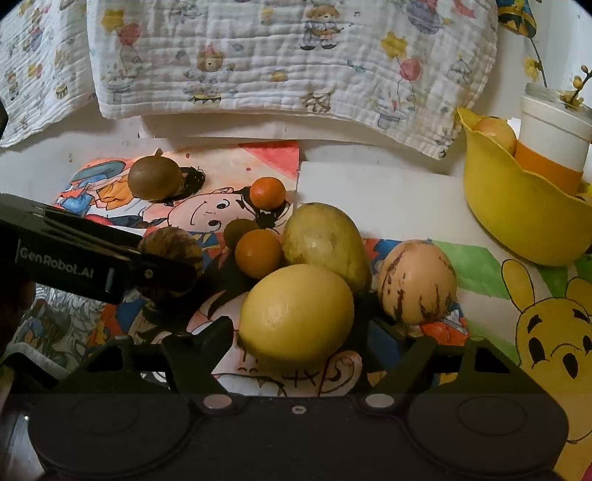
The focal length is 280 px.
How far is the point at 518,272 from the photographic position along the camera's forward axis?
204 mm

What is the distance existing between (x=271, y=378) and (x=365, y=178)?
24.7 cm

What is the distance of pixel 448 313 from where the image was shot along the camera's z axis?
168 mm

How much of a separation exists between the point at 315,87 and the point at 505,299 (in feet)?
0.904

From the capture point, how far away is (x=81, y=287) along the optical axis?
9.4 centimetres

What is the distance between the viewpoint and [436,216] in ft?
0.865

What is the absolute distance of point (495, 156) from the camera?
0.574 feet

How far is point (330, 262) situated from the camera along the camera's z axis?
161mm

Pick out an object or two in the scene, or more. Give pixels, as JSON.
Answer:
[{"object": "yellow bear", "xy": [550, 339]}, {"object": "orange band", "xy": [547, 170]}]

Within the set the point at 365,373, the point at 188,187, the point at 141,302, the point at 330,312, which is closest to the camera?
the point at 330,312

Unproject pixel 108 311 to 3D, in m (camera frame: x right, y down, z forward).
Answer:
(-0.147, 0.043, 0.172)

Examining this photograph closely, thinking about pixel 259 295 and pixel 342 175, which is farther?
pixel 342 175

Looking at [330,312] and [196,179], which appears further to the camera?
[196,179]

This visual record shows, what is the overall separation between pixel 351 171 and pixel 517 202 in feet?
0.650

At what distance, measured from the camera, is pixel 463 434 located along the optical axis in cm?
3.8

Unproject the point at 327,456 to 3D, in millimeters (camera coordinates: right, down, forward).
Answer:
(5, 35, 39)

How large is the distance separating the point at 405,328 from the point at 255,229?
0.433 feet

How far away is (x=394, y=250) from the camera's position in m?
0.162
